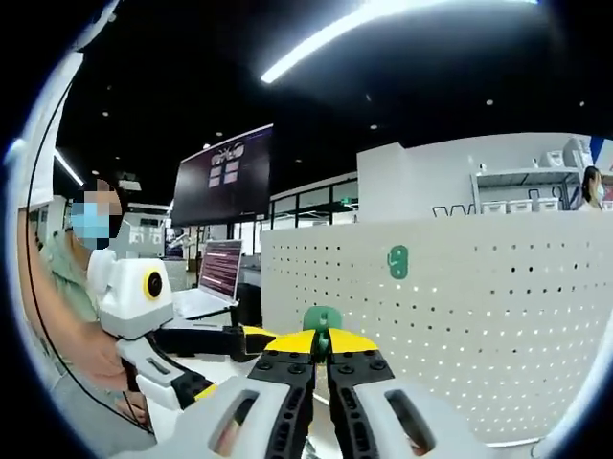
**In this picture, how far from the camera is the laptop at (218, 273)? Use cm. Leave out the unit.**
77.0

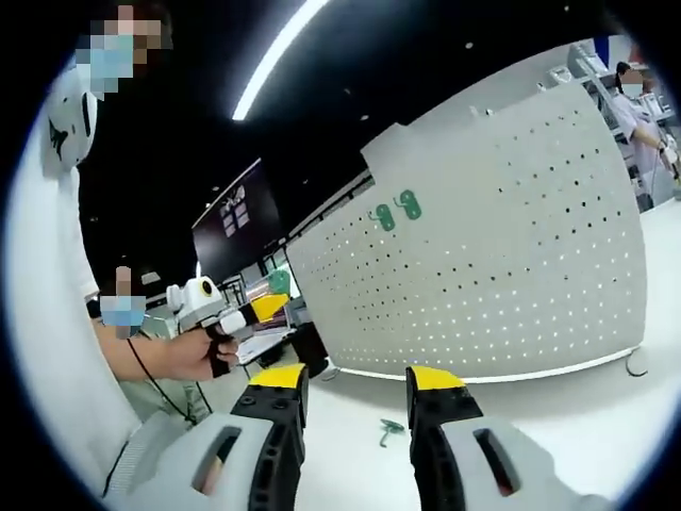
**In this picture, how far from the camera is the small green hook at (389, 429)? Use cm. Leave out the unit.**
27.8

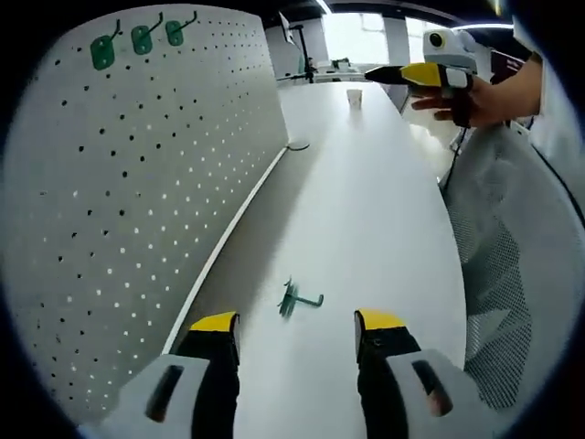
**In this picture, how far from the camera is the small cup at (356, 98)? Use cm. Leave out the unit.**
66.0

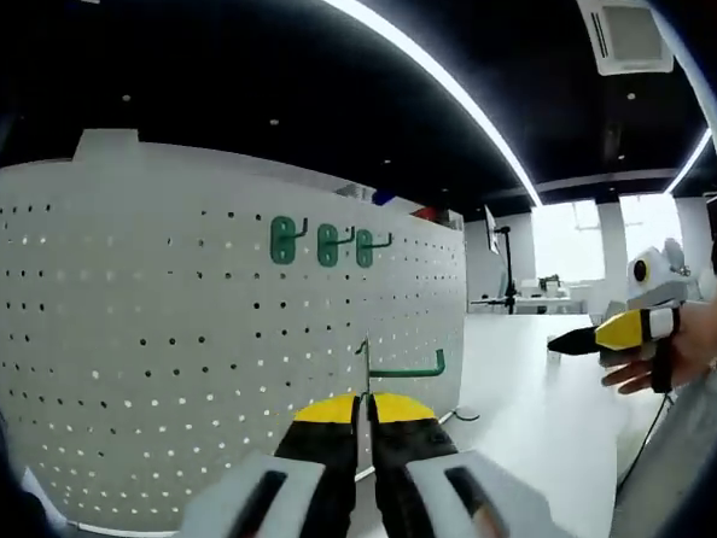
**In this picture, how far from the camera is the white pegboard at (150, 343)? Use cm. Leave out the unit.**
14.1

